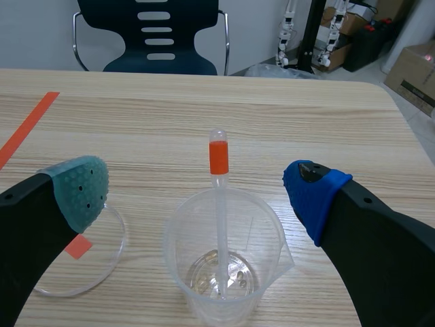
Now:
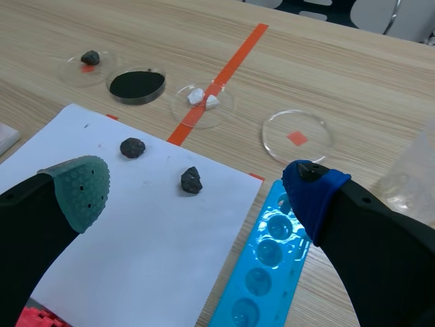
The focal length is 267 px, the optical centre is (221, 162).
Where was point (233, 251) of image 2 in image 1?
out of view
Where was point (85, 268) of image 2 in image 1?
out of view
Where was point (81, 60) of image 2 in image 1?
out of view
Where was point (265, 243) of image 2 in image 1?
out of view
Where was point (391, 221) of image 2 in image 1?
on the gripper
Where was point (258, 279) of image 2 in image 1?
out of view
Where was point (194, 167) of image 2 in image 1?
out of view
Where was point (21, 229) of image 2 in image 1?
on the gripper
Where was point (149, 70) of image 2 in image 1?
out of view
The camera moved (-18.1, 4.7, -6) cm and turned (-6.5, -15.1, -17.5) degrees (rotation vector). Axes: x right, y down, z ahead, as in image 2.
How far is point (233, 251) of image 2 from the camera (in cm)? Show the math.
In image 1: out of view, so can't triangulate
Depth by eye ≈ 27.1 cm
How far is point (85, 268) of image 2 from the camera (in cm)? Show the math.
In image 1: out of view, so can't triangulate
Depth by eye ≈ 26.2 cm
